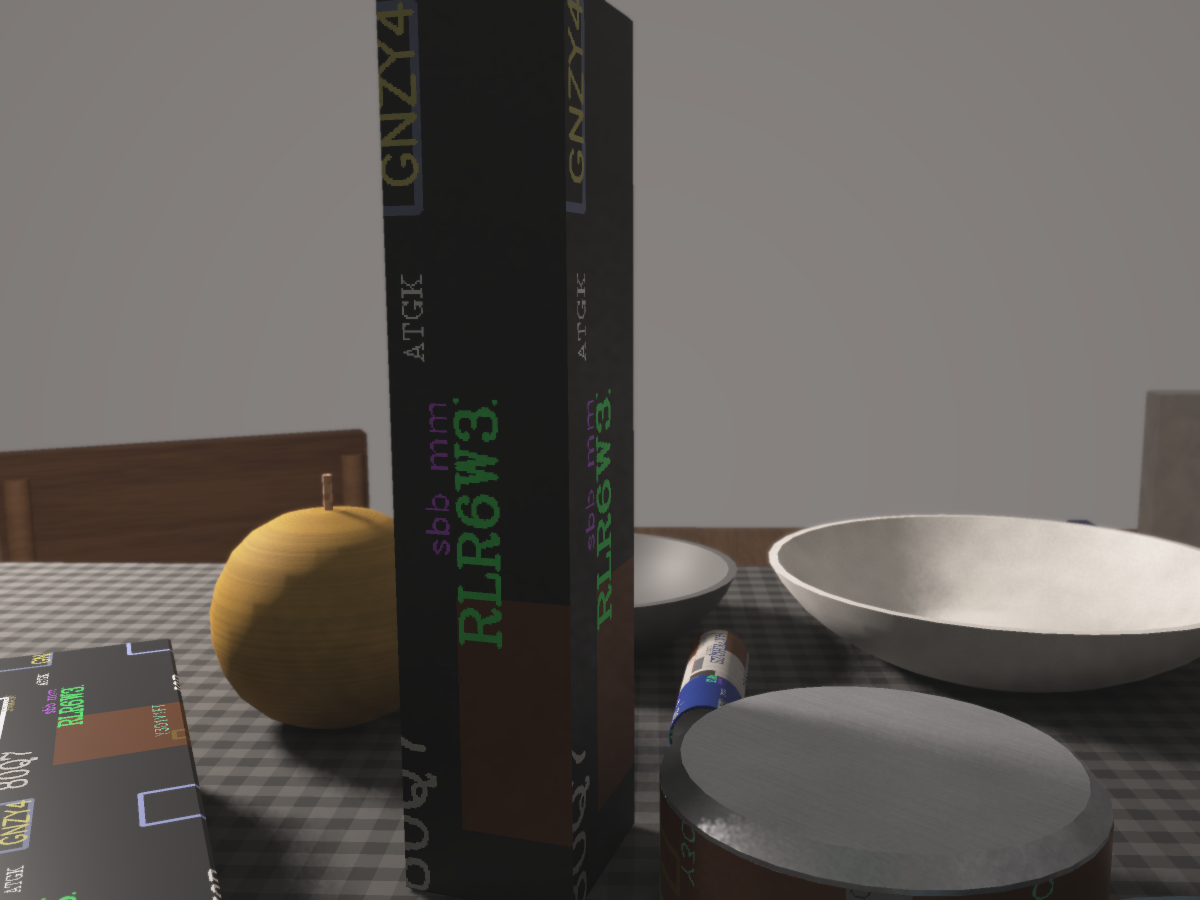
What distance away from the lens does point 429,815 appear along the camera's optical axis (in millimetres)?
237

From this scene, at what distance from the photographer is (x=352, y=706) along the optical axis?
0.31 meters

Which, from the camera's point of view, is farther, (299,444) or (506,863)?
(299,444)

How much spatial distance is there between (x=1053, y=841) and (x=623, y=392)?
11.9 cm

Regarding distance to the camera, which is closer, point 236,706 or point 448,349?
point 448,349

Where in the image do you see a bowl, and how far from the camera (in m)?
[1000, 592], 0.435 m

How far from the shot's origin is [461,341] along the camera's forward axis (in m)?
0.22

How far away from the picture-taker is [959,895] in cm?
18.2

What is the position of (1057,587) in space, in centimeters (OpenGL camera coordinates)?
(17.2, -5.2, -42.9)

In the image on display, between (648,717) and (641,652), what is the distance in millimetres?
39

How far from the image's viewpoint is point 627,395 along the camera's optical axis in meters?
0.25

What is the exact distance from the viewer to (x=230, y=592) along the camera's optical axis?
309 millimetres

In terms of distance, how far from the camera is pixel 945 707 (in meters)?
0.25

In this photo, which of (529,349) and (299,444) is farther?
(299,444)

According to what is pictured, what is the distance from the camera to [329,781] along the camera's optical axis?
0.29 metres

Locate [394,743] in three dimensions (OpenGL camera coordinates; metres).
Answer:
(-0.057, -0.082, -0.318)

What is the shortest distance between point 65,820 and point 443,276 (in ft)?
0.38

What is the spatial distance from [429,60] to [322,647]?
157 mm
